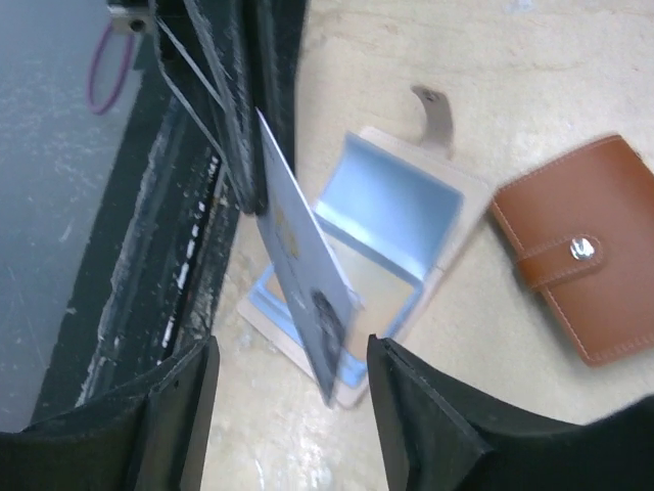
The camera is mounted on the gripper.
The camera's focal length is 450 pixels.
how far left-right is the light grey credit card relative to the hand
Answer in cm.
right: 0.6
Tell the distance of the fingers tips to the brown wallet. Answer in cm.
17.3
